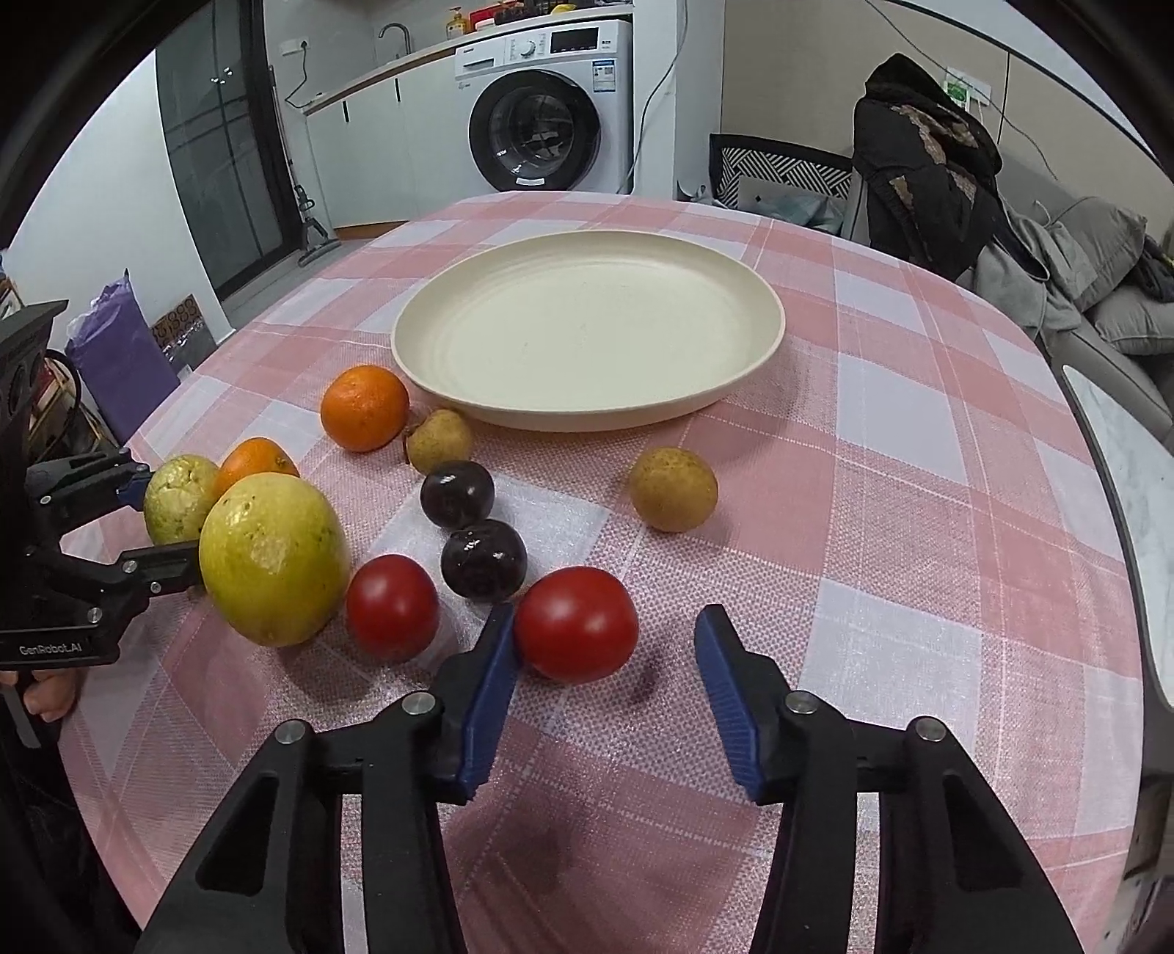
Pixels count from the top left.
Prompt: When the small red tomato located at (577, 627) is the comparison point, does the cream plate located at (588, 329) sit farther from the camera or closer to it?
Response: Farther.

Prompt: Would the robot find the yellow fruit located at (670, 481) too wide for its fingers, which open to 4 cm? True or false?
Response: False.

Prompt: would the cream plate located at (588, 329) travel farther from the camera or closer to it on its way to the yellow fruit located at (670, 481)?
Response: Closer.

